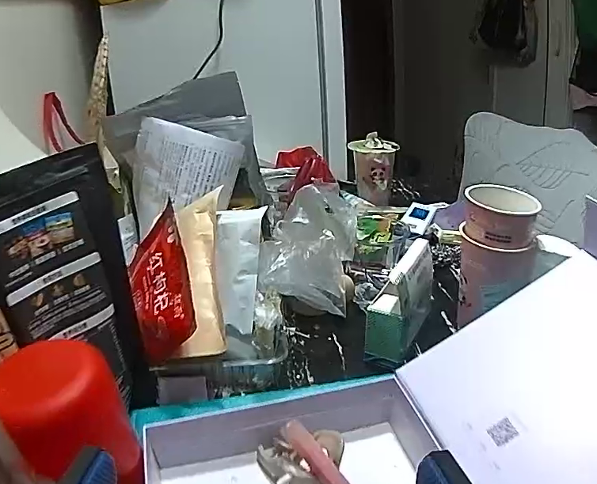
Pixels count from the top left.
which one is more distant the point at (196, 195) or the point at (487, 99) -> the point at (487, 99)
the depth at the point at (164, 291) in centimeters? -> 45.0 cm
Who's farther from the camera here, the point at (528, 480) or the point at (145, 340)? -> the point at (145, 340)
